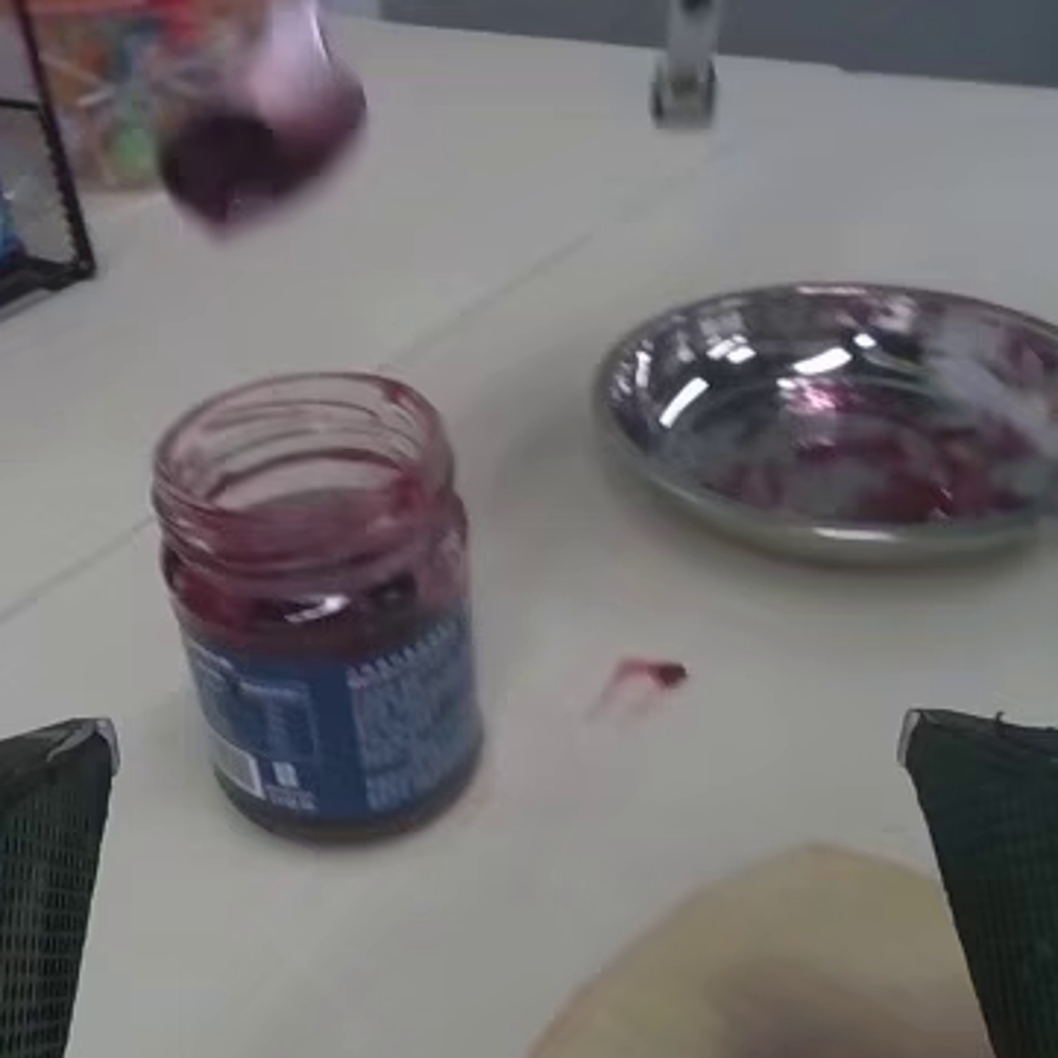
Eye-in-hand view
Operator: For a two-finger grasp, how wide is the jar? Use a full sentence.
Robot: The real width of the jar is roughly 0.05 meters.
